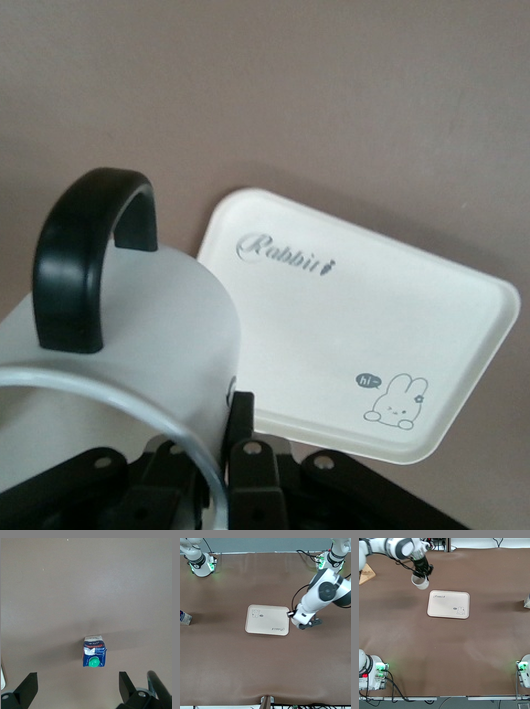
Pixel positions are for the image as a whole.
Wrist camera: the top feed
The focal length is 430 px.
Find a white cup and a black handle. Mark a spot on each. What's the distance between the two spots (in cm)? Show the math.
White cup: at (117, 352), depth ~ 11.0 cm
Black handle: at (83, 265), depth ~ 10.0 cm
Difference in the image plane ~ 2.3 cm
Depth difference = 11.0 - 10.0 = 1.0 cm
Distance = sqrt(difference in the image plane**2 + depth difference**2) = sqrt(2.3**2 + 1.0**2) = 2.5 cm
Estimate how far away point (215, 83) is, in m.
0.319
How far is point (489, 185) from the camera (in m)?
0.369
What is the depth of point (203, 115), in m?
0.325
